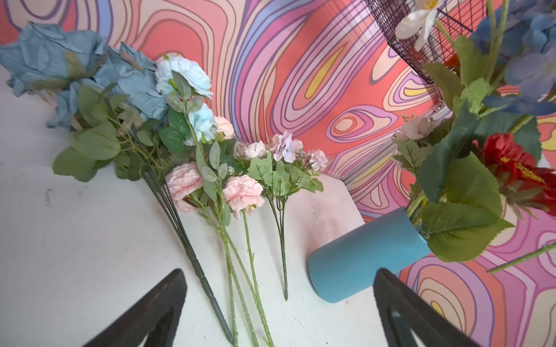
Scrolling through this picture from its lower end, which of the green stem at (252, 256) or the green leaf at (95, 142) do you come across first?
the green stem
Would the camera flash's light be weaker by the time it reached the green leaf at (95, 142) than at the green stem at (252, 256)?
no
Measuring how far the green leaf at (95, 142) is from the green stem at (252, 256), with the tape's end hooked on the green leaf at (95, 142), which way does the tape run across the photo: left or right?
right
Does nudging the green leaf at (95, 142) toward the left edge of the picture mean closing in on the green stem at (252, 256) sideways?
no
